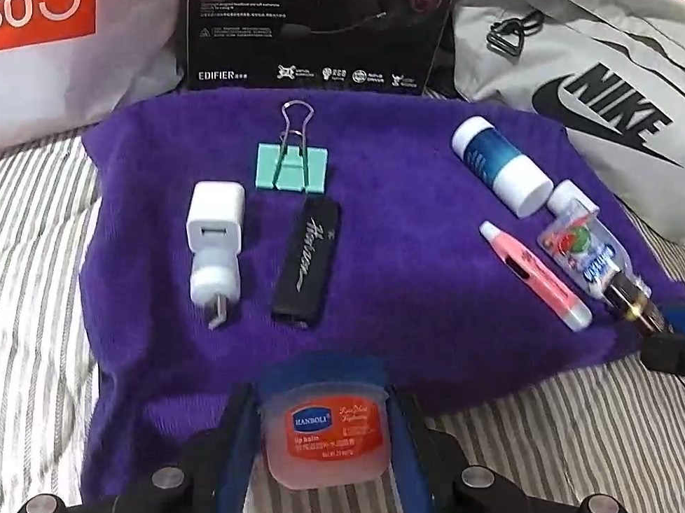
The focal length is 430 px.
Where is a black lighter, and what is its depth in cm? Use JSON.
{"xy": [308, 262], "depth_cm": 21.2}
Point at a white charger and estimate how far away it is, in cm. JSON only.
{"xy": [216, 237], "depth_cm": 21.0}
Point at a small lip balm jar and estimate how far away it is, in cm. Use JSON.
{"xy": [326, 434], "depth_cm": 10.5}
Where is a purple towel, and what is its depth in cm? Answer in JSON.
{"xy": [398, 248], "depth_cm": 24.1}
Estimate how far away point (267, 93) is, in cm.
26.5
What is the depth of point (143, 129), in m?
0.23
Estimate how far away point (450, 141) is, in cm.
30.4
